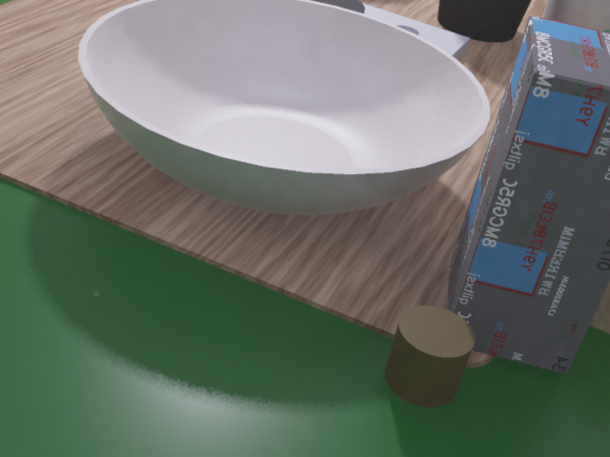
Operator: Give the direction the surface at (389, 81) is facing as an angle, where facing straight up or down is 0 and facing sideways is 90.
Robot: 49 degrees
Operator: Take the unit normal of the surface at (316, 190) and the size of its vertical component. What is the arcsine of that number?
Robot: 26 degrees
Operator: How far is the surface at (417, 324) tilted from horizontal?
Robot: 0 degrees
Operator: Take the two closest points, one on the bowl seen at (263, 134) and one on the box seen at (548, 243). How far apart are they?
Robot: 1.0 cm
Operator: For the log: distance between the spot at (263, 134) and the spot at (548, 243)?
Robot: 16.6 cm
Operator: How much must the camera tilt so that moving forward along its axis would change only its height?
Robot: 56 degrees
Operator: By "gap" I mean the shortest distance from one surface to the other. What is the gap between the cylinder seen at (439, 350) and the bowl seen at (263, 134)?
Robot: 4.8 cm
